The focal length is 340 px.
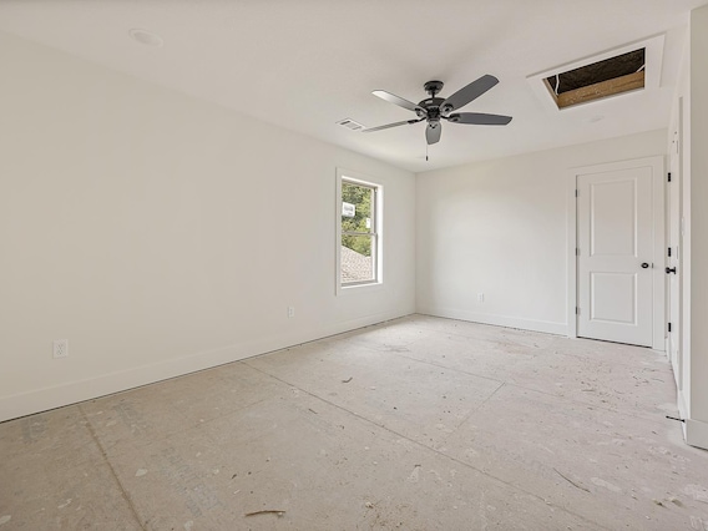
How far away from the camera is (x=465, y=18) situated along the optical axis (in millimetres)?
2053

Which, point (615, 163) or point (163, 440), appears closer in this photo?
point (163, 440)

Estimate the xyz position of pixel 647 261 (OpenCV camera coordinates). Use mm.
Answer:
(3444, -53, 3950)

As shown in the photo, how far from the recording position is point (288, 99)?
315 centimetres

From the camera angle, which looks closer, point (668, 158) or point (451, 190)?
point (668, 158)

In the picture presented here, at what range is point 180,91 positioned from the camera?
9.96 ft

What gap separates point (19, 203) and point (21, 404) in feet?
4.46

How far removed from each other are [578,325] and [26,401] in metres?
5.58

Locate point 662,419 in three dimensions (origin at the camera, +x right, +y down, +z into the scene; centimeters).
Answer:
(208, 104, 227)

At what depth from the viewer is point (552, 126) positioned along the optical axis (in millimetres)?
3749

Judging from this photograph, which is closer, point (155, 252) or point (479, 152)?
point (155, 252)

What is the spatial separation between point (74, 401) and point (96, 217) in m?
1.38

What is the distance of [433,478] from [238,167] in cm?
318

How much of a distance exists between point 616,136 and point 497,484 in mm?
4374

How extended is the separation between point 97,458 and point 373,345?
8.95 feet

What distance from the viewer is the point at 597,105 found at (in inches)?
127

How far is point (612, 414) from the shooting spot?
235 centimetres

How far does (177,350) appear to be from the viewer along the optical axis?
3077 mm

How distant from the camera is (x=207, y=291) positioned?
3.28 m

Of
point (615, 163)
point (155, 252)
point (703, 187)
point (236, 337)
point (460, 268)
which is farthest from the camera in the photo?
point (460, 268)

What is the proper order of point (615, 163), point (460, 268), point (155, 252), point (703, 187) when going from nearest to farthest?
point (703, 187) → point (155, 252) → point (615, 163) → point (460, 268)

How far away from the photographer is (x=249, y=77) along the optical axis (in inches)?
110

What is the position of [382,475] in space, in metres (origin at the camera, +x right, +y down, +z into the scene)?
(0.14, 1.06, 1.71)
